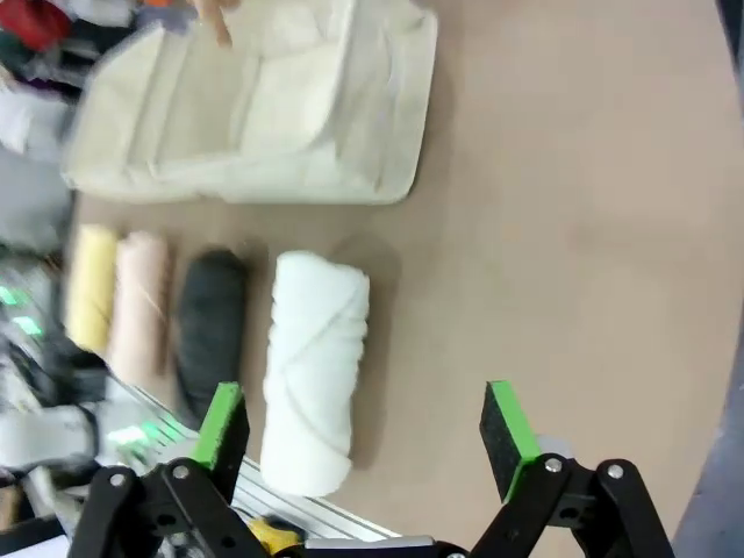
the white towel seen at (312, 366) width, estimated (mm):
79
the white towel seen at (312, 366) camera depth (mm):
343
